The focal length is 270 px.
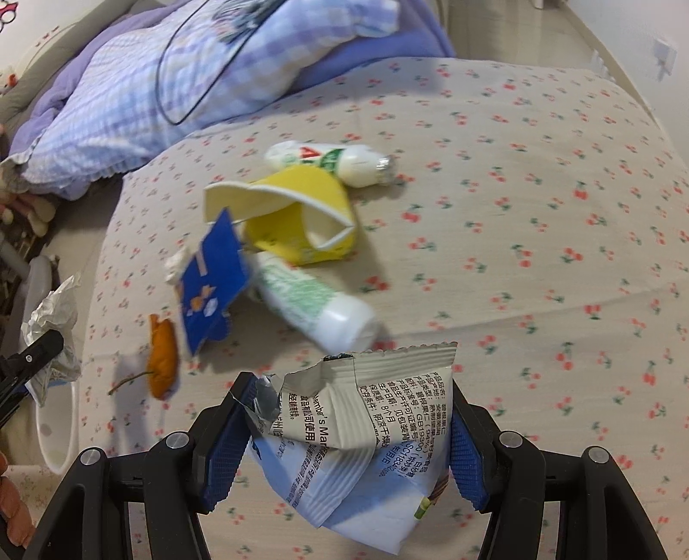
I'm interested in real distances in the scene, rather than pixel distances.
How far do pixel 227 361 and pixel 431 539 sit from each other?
18.9cm

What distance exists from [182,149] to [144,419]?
378mm

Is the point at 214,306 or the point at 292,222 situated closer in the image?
the point at 214,306

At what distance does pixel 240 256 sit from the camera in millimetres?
166

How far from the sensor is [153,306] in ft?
0.841

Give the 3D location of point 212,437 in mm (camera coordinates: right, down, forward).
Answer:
(-38, 43, 72)

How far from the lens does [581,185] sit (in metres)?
0.181

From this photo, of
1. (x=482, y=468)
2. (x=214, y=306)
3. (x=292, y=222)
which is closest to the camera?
(x=482, y=468)

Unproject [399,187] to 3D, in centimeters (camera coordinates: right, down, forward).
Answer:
(4.3, -8.0, 22.3)

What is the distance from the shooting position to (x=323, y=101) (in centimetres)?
29.1

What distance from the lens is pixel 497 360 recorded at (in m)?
0.163

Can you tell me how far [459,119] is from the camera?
240mm

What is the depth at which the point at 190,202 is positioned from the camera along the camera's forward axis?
306mm

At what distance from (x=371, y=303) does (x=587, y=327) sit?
15.3cm

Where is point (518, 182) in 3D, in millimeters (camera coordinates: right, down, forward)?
(140, -86, 200)

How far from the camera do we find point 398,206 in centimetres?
21.8

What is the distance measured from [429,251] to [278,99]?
0.282 m

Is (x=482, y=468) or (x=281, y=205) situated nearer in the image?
(x=482, y=468)

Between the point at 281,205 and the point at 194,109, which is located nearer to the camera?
the point at 281,205

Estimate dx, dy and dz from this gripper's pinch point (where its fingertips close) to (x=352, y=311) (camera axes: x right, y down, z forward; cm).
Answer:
(0.3, -2.4, 3.4)

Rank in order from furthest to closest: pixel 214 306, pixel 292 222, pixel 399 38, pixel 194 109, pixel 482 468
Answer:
pixel 194 109, pixel 399 38, pixel 292 222, pixel 214 306, pixel 482 468

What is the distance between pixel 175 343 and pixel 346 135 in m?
0.246

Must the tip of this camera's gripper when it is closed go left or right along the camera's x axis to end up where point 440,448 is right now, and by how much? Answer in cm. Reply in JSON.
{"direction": "right", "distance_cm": 3.1}

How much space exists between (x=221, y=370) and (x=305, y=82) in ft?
1.091

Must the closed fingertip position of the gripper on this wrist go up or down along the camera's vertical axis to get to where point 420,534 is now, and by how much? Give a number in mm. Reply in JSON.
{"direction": "down", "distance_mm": 111}

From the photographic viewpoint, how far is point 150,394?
0.217 meters

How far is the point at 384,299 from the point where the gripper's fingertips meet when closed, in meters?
0.078
